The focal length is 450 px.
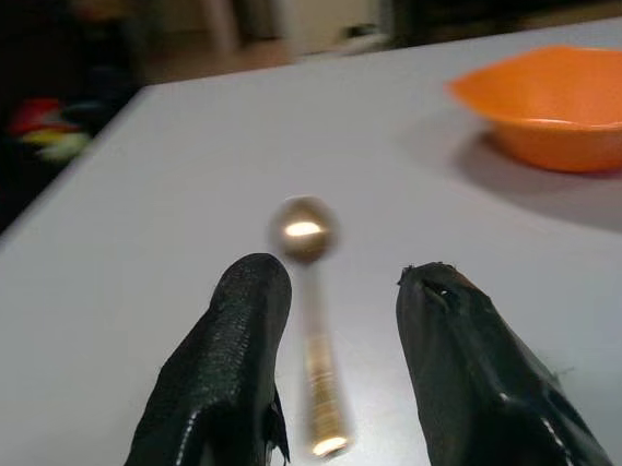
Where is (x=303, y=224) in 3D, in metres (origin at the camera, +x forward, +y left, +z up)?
(0.308, 0.005, 0.006)

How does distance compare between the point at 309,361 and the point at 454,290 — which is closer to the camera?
the point at 454,290

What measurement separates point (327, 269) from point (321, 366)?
74mm

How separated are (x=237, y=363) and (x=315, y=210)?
0.263 meters

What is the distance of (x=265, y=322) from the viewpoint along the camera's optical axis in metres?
0.073

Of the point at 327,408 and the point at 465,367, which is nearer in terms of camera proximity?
the point at 465,367

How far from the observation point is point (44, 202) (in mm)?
429

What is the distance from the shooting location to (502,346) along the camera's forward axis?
6.6cm

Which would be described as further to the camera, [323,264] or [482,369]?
[323,264]

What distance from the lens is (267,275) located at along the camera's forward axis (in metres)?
0.085

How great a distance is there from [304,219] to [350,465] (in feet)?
0.574

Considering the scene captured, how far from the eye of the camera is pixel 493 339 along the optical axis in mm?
67

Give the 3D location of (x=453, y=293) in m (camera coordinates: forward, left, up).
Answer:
(0.078, -0.025, -0.010)

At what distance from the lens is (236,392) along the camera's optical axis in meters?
0.060

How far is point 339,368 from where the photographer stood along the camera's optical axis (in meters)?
0.202

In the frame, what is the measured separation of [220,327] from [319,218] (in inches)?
9.70

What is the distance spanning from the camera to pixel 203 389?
0.060 metres

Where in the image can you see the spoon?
(313,321)
